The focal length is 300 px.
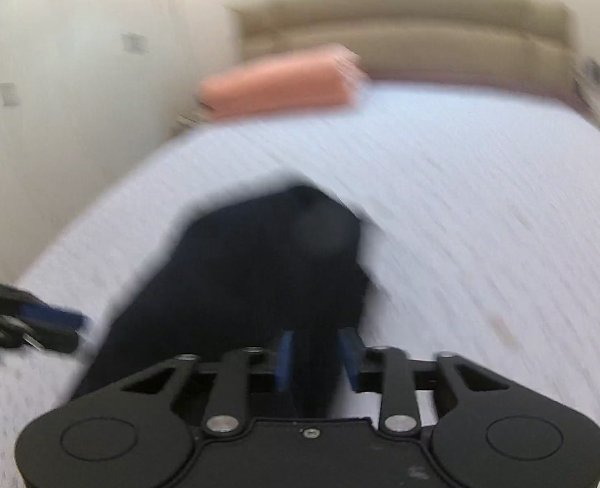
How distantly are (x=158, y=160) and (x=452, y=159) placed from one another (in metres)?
0.84

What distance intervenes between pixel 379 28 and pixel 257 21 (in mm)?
661

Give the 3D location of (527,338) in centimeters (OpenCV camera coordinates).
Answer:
(20.9, 8.3, 21.1)

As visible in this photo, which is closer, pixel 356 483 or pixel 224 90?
pixel 356 483

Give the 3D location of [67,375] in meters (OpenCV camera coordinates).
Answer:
(-0.305, 0.161, 0.279)

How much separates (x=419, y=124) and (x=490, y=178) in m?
0.34

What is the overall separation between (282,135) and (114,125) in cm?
119.3

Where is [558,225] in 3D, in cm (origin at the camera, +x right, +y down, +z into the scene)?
(37.0, -3.6, 31.8)

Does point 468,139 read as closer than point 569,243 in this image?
No

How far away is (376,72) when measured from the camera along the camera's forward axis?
128.2 cm

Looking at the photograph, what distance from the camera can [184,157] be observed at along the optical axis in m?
0.83

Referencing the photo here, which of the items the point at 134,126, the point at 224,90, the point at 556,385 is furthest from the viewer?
the point at 134,126

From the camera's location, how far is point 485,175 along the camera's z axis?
1.489ft

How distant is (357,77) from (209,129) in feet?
2.17

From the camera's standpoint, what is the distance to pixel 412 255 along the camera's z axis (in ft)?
1.09

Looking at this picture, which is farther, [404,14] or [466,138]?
[404,14]

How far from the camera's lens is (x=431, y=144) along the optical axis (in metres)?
0.59

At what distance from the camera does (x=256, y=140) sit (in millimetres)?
804

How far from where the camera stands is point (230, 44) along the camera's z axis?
164.7 centimetres

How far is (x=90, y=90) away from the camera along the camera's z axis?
3.763 ft

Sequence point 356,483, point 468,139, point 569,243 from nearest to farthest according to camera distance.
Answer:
1. point 356,483
2. point 569,243
3. point 468,139

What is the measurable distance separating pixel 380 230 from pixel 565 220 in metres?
0.30

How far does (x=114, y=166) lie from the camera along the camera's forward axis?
1.42 m
